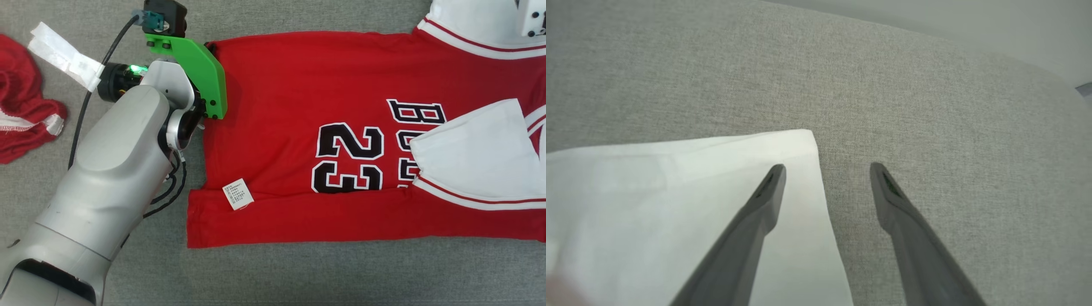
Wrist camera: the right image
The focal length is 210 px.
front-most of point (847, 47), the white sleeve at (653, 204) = white sleeve at (653, 204)
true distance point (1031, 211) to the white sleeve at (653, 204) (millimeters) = 249
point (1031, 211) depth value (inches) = 6.0
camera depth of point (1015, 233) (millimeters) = 145
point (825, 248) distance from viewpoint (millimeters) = 117
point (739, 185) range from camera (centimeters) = 11.5
